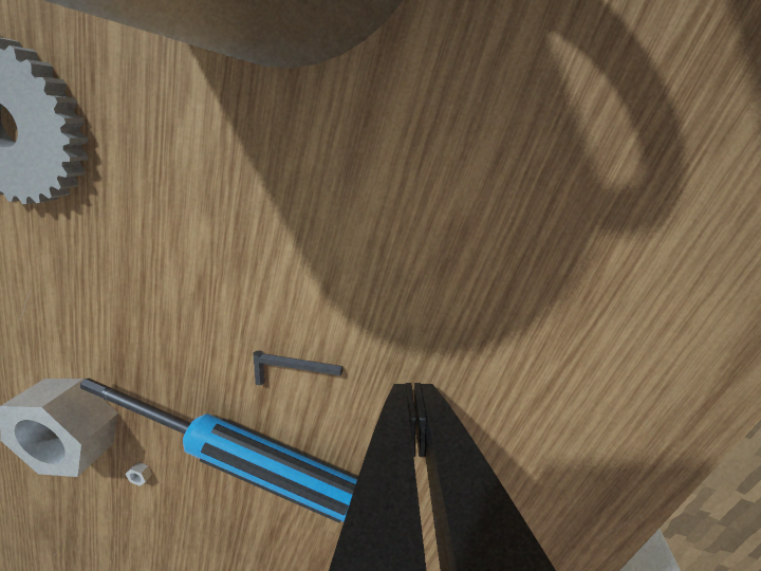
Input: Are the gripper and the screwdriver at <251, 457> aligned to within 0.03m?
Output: no
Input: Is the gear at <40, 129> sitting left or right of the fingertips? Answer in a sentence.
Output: The gear at <40, 129> is positioned to the gripper's left.
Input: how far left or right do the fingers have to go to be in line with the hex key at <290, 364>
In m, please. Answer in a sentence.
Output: Relative to the jaws, the side-to-side position of the hex key at <290, 364> is 0.047m to the left.
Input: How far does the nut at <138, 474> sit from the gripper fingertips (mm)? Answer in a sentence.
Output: Distance from the claw tips to the nut at <138, 474> is estimated at 147mm.
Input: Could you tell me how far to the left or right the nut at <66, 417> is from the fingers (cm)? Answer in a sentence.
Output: The lateral offset of the nut at <66, 417> from the gripper fingertips is 14.7cm to the left.
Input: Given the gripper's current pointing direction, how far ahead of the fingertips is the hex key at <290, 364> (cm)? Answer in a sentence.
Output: The fingertips would draw level with the hex key at <290, 364> after a forward move of 0.8cm.
